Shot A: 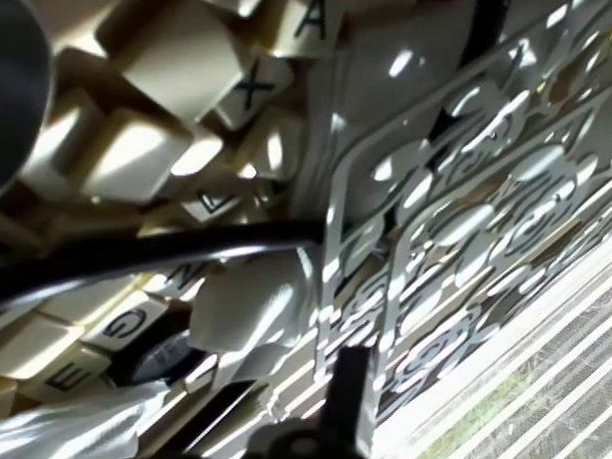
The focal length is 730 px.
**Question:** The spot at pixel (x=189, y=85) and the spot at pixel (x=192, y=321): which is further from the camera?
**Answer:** spot at pixel (x=192, y=321)

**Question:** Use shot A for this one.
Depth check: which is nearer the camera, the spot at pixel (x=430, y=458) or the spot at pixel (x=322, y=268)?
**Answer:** spot at pixel (x=322, y=268)

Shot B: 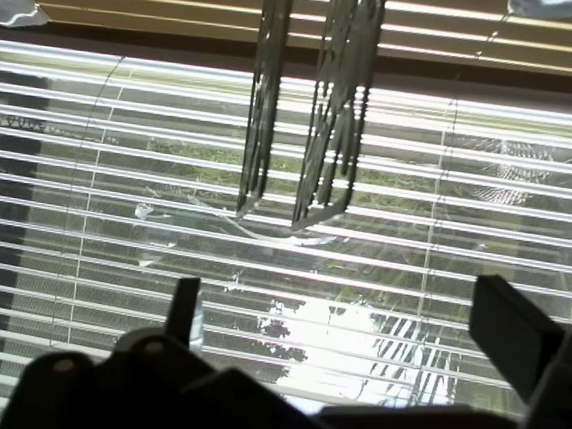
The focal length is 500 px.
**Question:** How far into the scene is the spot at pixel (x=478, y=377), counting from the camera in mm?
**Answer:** 454

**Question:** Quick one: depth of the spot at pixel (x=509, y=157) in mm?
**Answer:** 462

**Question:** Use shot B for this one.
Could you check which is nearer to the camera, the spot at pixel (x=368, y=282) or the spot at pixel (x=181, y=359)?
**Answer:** spot at pixel (x=181, y=359)

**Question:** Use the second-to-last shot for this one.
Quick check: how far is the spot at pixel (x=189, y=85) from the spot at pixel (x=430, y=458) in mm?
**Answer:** 375

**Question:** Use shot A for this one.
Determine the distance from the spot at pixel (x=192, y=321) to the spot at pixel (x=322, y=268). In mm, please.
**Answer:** 38

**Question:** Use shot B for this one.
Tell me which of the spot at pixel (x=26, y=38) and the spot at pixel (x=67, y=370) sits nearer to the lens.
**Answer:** spot at pixel (x=67, y=370)

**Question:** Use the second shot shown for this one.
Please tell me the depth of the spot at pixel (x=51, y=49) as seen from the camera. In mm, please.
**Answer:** 464

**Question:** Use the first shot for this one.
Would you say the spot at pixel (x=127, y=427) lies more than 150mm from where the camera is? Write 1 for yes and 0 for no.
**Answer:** 1

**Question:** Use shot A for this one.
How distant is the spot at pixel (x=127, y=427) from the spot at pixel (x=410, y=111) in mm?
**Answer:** 124

